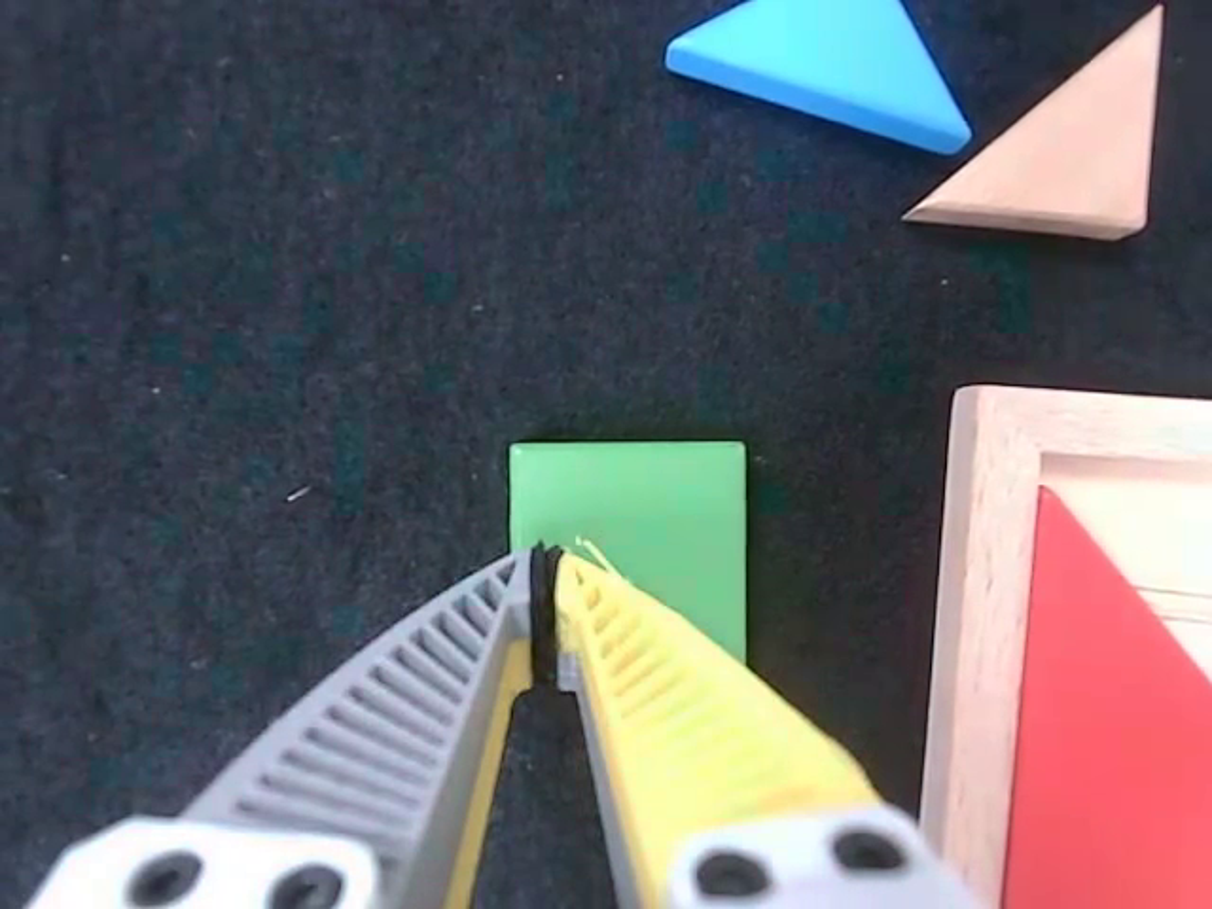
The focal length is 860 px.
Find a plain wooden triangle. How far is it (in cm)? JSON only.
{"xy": [1069, 161], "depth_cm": 12.8}
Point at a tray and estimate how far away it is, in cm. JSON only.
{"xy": [976, 606], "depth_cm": 13.2}
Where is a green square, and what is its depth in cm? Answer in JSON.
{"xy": [629, 533], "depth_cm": 12.7}
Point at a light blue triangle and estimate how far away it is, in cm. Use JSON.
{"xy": [824, 55], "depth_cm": 12.7}
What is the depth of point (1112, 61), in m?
0.128
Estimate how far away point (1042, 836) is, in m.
0.130
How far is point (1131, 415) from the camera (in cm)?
13.5
